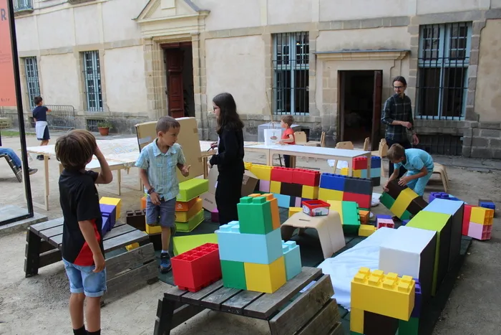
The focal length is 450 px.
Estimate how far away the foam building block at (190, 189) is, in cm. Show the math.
Opposite edges: (176, 196), (208, 185)
True span ≈ 39.2 cm
Span in the image = sqrt((208 - 176)^2 + (196 - 185)^2) = 34 px
Depth = focal length * true span / span in the image = 450 * 39.2 / 34 = 518.8 cm
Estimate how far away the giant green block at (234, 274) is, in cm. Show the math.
Opposite edges: (233, 261), (233, 288)
True span ≈ 16.6 cm
Span in the image = 288 - 261 = 27 px
Depth = focal length * true span / span in the image = 450 * 16.6 / 27 = 276.7 cm
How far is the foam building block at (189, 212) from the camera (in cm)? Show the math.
Opposite edges: (175, 220), (202, 203)
True span ≈ 36.8 cm
Span in the image = sqrt((202 - 175)^2 + (220 - 203)^2) = 32 px
Depth = focal length * true span / span in the image = 450 * 36.8 / 32 = 517.5 cm
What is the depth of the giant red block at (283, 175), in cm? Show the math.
Opposite edges: (270, 173), (293, 175)
True span ≈ 30.3 cm
Span in the image = sqrt((293 - 270)^2 + (175 - 173)^2) = 23 px
Depth = focal length * true span / span in the image = 450 * 30.3 / 23 = 592.8 cm
